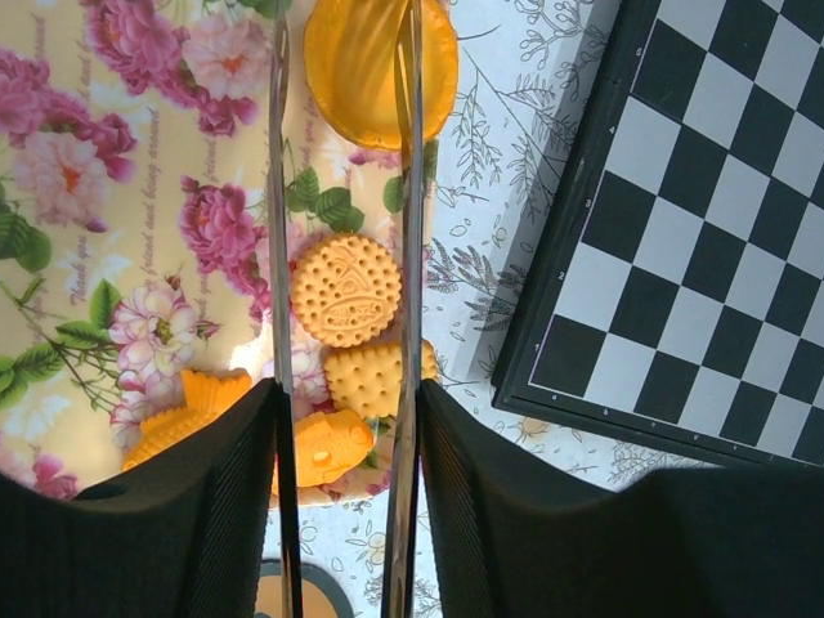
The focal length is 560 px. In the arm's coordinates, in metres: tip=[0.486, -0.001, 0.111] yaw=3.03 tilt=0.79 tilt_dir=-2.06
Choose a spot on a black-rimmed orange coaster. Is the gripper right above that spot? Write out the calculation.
Black-rimmed orange coaster: at (316, 582)
Spot straight below the gripper: (279, 331)
Error right in the picture ≈ 0.019 m
Error up in the picture ≈ -0.127 m
Picture right, in the arm's axes = (cos(yaw), sin(yaw)) = (cos(3.03), sin(3.03)) = (-0.994, 0.111)
Picture up, in the arm's axes = (-sin(yaw), cos(yaw)) = (-0.111, -0.994)
Move = error right * picture right + error up * picture up = 0.019 * (-0.994, 0.111) + (-0.127) * (-0.111, -0.994) = (-0.005, 0.128) m
Target = tip + move = (0.486, -0.001) + (-0.005, 0.128) = (0.481, 0.127) m
Length of the move = sqrt((-0.005)^2 + 0.128^2) = 0.128 m
Lined up (within 0.02 m)? 0.128 >= 0.02, so no
